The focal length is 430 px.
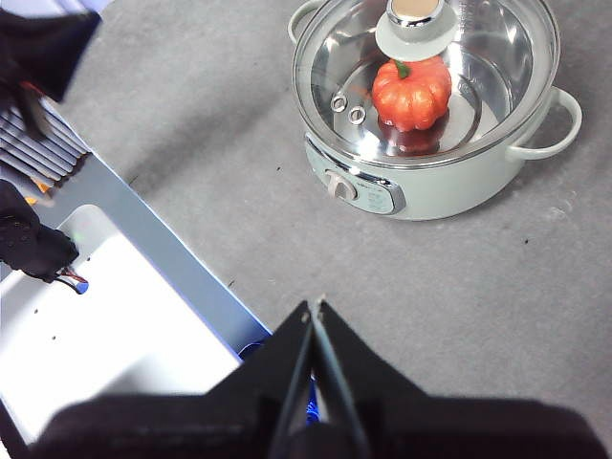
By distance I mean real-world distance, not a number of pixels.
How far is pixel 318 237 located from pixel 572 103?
0.281 meters

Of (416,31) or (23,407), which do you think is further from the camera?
(23,407)

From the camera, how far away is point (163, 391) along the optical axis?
48.5 centimetres

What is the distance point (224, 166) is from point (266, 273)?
16.5 centimetres

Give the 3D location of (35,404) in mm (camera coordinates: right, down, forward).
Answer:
(-331, 211, 514)

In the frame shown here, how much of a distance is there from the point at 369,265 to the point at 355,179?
0.404ft

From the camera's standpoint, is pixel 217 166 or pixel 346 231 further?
pixel 217 166

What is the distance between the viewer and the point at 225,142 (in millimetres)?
592

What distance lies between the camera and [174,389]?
0.484m

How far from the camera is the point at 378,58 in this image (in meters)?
0.510

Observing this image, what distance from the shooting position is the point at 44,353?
1.758 feet

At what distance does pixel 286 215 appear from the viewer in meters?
0.529

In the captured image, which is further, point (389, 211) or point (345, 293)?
point (345, 293)

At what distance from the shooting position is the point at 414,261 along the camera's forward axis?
472 millimetres

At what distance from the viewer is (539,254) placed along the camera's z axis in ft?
1.456

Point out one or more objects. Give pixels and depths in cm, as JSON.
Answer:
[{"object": "knob", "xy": [413, 14], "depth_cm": 34.8}, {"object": "pumpkin", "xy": [411, 93], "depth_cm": 42.4}, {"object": "lid", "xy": [426, 80], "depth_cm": 42.3}, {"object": "grey table", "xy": [230, 183], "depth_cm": 56.5}]

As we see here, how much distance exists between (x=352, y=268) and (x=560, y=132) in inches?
10.97

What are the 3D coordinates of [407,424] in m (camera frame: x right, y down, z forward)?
(0.012, 0.024, 0.054)
